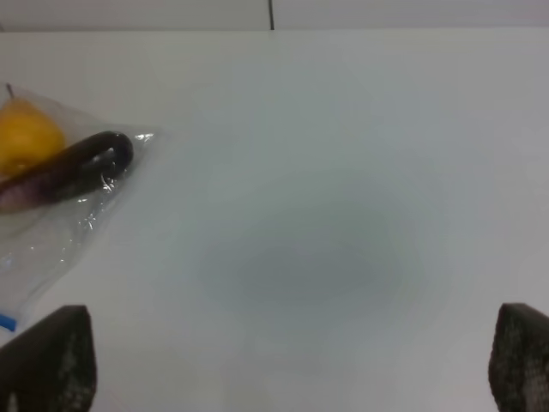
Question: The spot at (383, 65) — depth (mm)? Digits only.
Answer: 628

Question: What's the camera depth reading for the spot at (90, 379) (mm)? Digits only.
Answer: 118

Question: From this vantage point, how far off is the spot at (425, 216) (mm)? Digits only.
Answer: 472

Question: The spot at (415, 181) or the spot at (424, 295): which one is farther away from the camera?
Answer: spot at (415, 181)

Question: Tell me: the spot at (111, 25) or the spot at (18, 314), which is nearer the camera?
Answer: spot at (18, 314)

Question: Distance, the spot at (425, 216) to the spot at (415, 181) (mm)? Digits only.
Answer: 44

